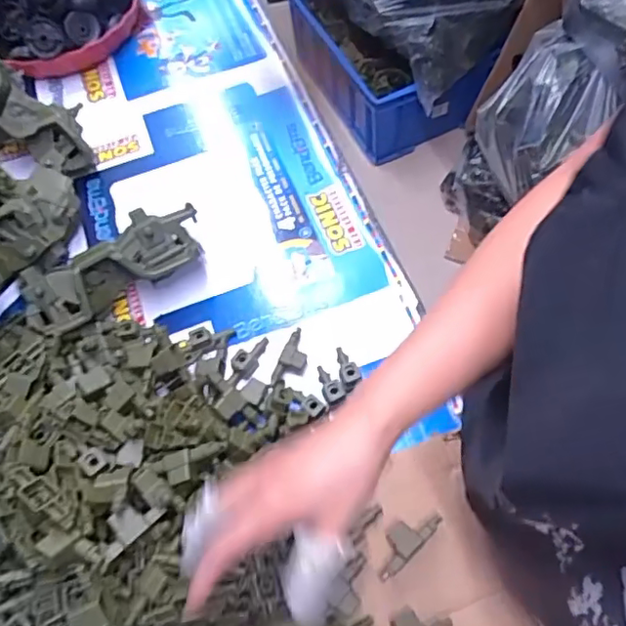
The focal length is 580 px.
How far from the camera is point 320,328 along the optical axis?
57.9 centimetres

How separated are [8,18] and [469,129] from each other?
118.1cm

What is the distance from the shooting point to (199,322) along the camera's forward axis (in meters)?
0.601

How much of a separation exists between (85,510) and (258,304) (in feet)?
0.850

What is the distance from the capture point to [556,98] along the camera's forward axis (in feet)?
3.284

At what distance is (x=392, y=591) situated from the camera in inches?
18.52

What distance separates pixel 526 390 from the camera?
0.280 m

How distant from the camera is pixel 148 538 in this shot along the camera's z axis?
1.469ft

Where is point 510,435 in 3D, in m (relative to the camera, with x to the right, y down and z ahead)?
(0.100, 0.062, 0.292)

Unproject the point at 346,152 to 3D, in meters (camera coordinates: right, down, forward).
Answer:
(0.093, -0.444, 1.606)

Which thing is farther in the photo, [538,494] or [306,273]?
[306,273]

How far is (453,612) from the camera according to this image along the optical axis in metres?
0.466

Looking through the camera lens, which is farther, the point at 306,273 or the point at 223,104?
the point at 223,104

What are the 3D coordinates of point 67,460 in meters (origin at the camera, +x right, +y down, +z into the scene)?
(-0.193, 0.117, 0.468)

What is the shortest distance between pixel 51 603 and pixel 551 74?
3.401 ft

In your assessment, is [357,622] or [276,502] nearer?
[276,502]

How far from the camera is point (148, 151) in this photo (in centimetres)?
71.3

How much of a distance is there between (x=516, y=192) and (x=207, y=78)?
70.6 cm

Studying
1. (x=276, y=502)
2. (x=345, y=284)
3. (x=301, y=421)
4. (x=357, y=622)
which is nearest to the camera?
(x=276, y=502)

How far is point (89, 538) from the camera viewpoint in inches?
16.77

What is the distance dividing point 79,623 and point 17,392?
0.198m

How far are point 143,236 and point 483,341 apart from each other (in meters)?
0.360

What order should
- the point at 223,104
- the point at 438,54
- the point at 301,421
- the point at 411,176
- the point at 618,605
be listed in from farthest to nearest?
1. the point at 411,176
2. the point at 438,54
3. the point at 223,104
4. the point at 301,421
5. the point at 618,605
